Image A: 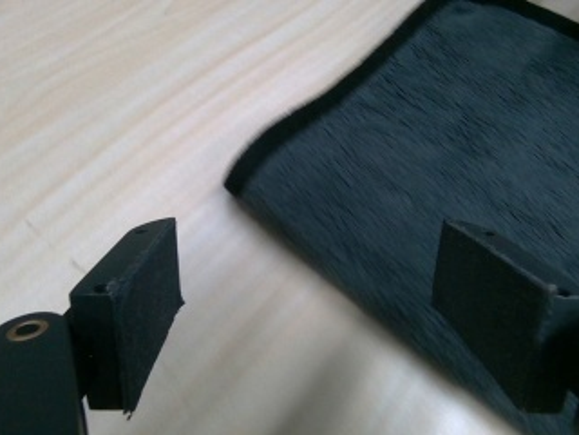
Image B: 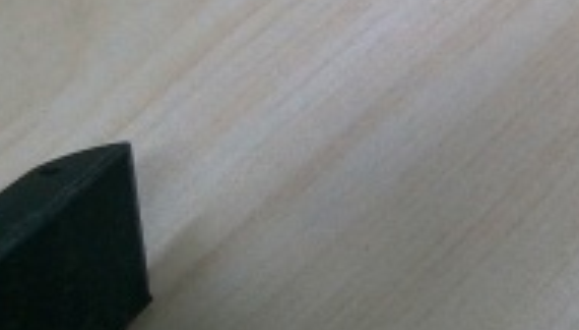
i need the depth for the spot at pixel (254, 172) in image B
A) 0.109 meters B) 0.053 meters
A) 0.109 meters

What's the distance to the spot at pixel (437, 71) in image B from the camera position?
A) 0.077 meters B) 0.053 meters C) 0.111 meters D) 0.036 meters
C) 0.111 meters

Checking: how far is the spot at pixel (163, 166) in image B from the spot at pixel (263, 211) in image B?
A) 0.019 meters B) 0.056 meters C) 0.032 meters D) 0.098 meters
A) 0.019 meters

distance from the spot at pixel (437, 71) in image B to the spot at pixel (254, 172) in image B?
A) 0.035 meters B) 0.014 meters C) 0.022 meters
A) 0.035 meters

